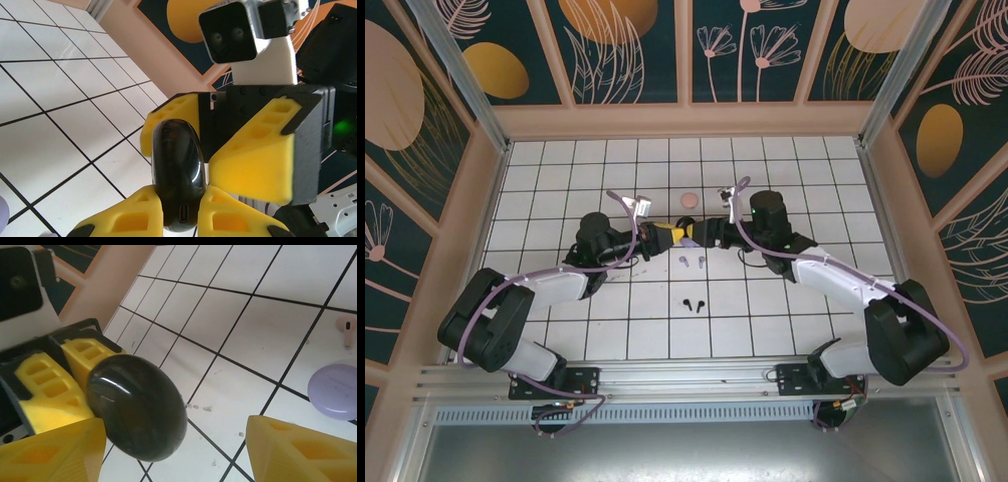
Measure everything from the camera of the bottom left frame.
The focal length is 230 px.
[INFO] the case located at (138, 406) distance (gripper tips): 2cm
